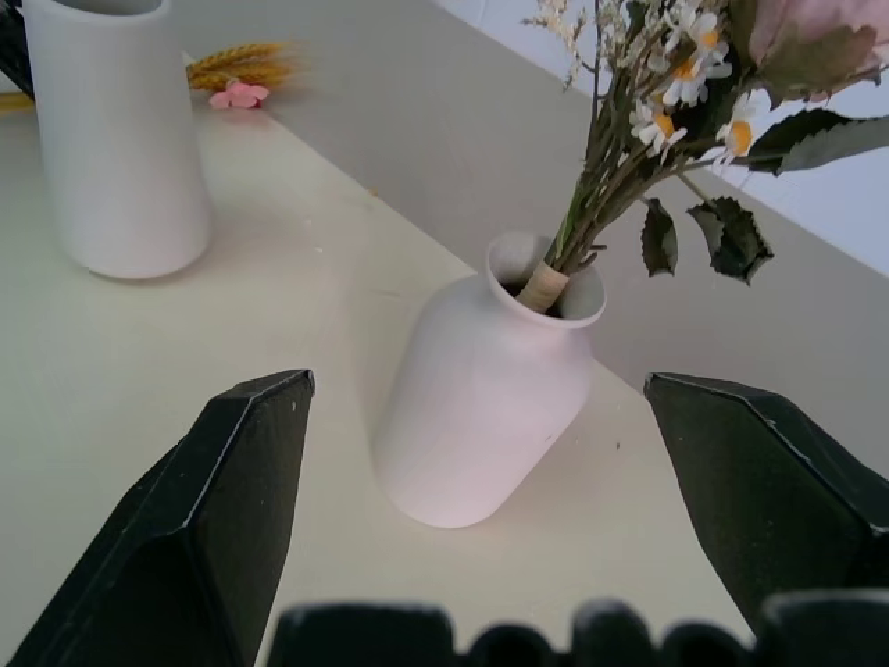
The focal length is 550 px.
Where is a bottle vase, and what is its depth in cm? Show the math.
Pixel: (479, 403)
Edges: (413, 329), (559, 435)
Apparent size = √((559 - 413)² + (435 - 329)²) = 180 px
Real size ≈ 7.2 cm
Depth = focal length · real size / apparent size = 550 · 7.2 / 180 = 22.0 cm
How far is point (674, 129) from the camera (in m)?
0.149
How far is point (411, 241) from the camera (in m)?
0.413
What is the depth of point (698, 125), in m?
0.146
